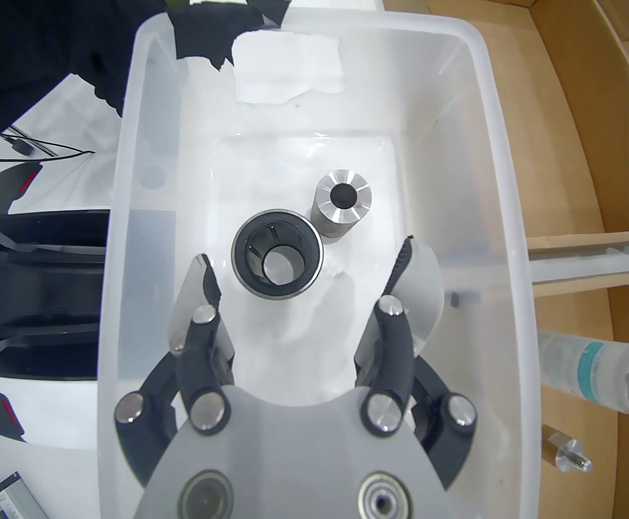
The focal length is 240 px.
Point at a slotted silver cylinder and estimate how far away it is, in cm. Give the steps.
Location: (342, 204)
Edges: (320, 181), (356, 222)
Size in pixels = sqrt((356 - 320)**2 + (222 - 181)**2) = 55 px
Physical size ~ 3.7 cm
Depth = focal length * physical size / size in pixels = 240 * 3.7 / 55 = 16.1 cm
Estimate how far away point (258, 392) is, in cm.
18.4
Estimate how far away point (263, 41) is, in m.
0.133
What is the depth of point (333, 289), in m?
0.198
